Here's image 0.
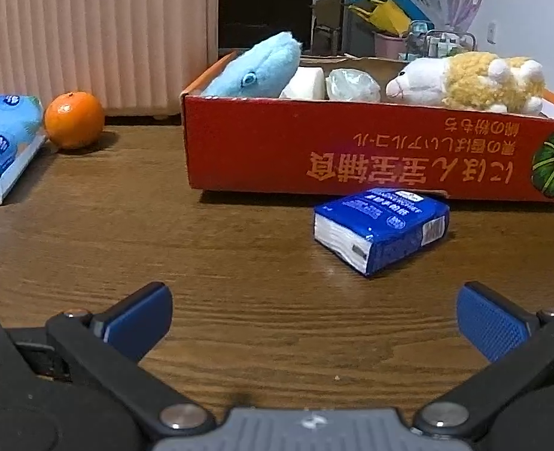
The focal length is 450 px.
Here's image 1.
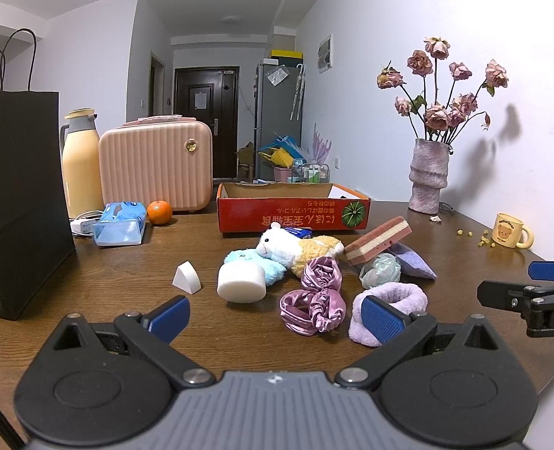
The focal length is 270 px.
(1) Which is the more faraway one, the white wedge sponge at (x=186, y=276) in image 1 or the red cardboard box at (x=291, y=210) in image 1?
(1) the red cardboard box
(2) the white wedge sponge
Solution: 1
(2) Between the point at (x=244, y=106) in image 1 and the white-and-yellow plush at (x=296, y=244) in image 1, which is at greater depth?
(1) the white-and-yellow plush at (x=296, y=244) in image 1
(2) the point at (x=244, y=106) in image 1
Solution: 2
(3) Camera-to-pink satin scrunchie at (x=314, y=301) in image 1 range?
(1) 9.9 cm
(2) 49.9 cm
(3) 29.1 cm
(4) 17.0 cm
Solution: 3
